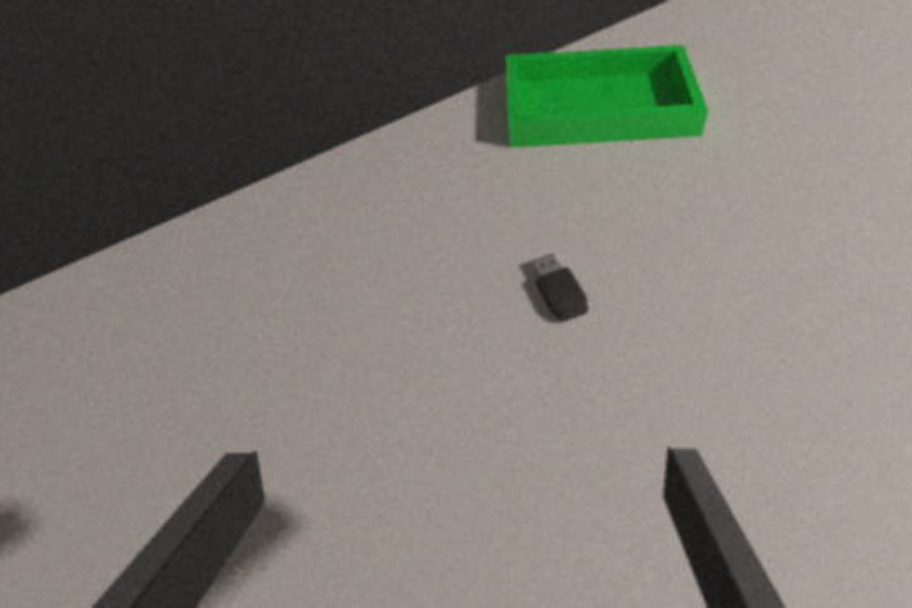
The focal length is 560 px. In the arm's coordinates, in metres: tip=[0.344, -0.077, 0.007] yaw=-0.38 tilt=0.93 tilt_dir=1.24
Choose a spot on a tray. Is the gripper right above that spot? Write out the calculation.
Tray: at (603, 90)
Spot straight below the gripper: (505, 570)
Error right in the picture ≈ 0.062 m
Error up in the picture ≈ 0.284 m
Picture right, in the arm's axes = (cos(yaw), sin(yaw)) = (cos(-0.38), sin(-0.38)) = (0.929, -0.371)
Picture up, in the arm's axes = (-sin(yaw), cos(yaw)) = (0.371, 0.929)
Move = error right × picture right + error up × picture up = 0.062 × (0.929, -0.371) + 0.284 × (0.371, 0.929) = (0.163, 0.241) m
Target = tip + move = (0.344, -0.077) + (0.163, 0.241) = (0.507, 0.164) m
Distance to move = √(0.163² + 0.241²) = 0.291 m
Lined up (within 0.02 m)? 0.291 ≥ 0.02, so no
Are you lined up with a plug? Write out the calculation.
Plug: at (559, 289)
Spot straight below the gripper: (505, 570)
Error right in the picture ≈ 0.026 m
Error up in the picture ≈ 0.120 m
Picture right, in the arm's axes = (cos(yaw), sin(yaw)) = (cos(-0.38), sin(-0.38)) = (0.929, -0.371)
Picture up, in the arm's axes = (-sin(yaw), cos(yaw)) = (0.371, 0.929)
Move = error right × picture right + error up × picture up = 0.026 × (0.929, -0.371) + 0.120 × (0.371, 0.929) = (0.069, 0.102) m
Target = tip + move = (0.344, -0.077) + (0.069, 0.102) = (0.413, 0.025) m
Distance to move = √(0.069² + 0.102²) = 0.123 m
Lined up (within 0.02 m)? 0.123 ≥ 0.02, so no
